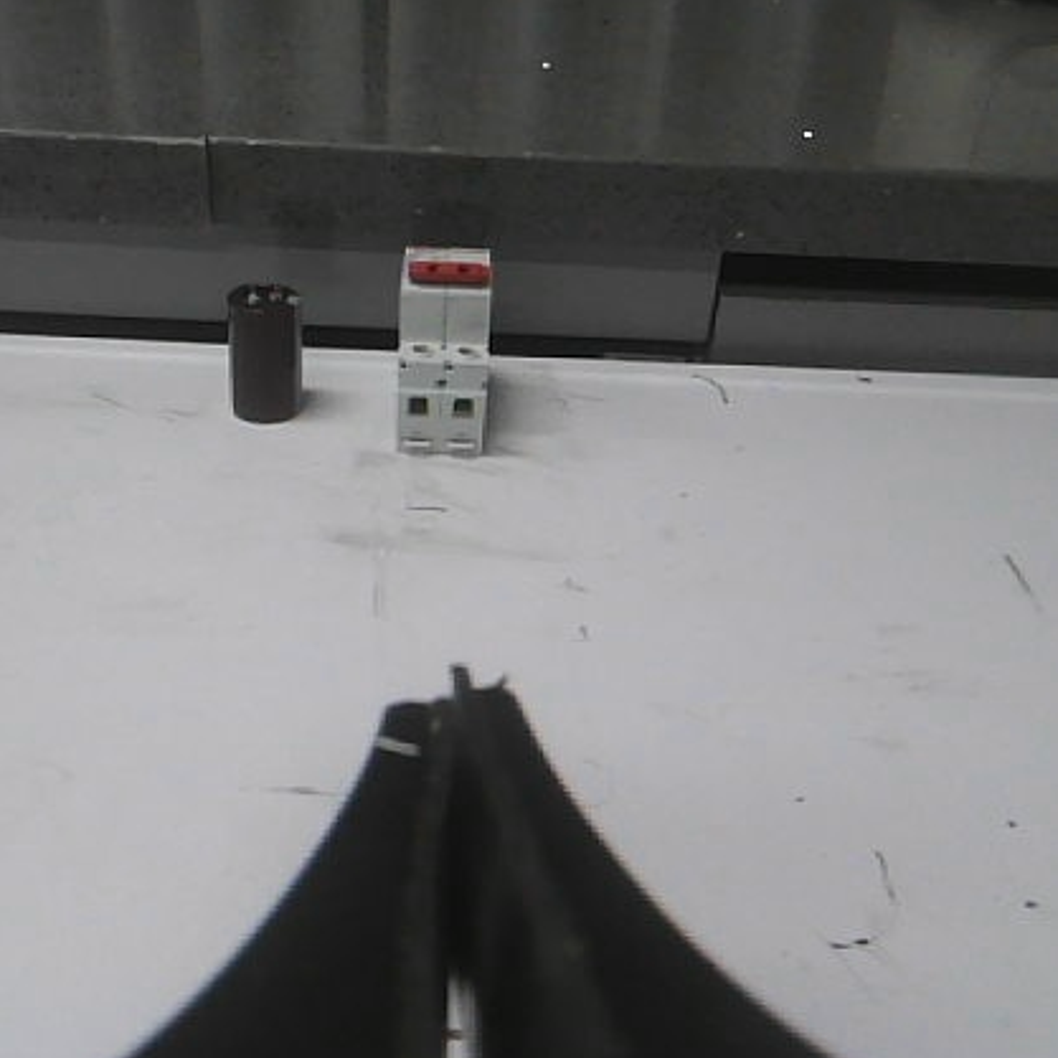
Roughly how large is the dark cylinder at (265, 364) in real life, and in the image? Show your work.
True size ~ 5.7 cm
Opposite edges: (265, 285), (265, 422)
Apparent size = 422 - 285 = 137 px
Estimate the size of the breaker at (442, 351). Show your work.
True size ~ 8.1 cm
Opposite edges: (440, 452), (446, 249)
Apparent size = sqrt((446 - 440)**2 + (452 - 249)**2) = 203 px
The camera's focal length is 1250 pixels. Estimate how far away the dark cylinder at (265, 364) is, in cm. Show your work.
Depth = focal length * true size / apparent size = 1250 * 5.7 / 137 = 52.0 cm
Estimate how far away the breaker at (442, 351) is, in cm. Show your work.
Depth = focal length * true size / apparent size = 1250 * 8.1 / 203 = 49.9 cm
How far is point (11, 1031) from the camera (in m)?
0.277
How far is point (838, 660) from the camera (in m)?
0.400
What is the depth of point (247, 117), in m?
0.571
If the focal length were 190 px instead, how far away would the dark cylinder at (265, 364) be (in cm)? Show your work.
Depth = focal length * true size / apparent size = 190 * 5.7 / 137 = 7.9 cm
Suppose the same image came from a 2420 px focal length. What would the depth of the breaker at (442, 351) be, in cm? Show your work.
Depth = focal length * true size / apparent size = 2420 * 8.1 / 203 = 96.6 cm
